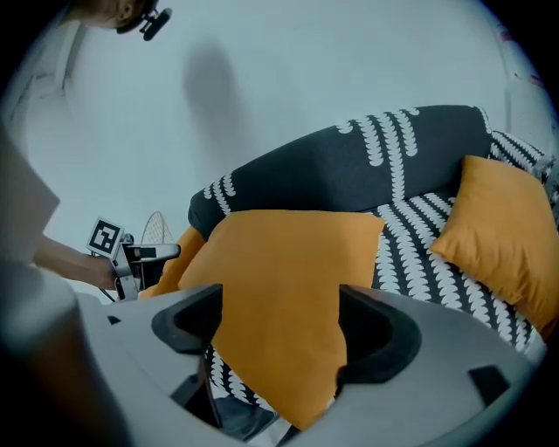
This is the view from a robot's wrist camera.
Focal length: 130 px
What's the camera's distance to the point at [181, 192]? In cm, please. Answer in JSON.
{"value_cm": 62}
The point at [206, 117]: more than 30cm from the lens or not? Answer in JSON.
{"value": true}
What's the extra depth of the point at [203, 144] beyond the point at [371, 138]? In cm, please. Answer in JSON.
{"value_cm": 16}
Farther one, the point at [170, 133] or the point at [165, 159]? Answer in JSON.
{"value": "point at [165, 159]"}
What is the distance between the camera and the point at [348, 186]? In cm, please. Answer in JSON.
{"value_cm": 39}
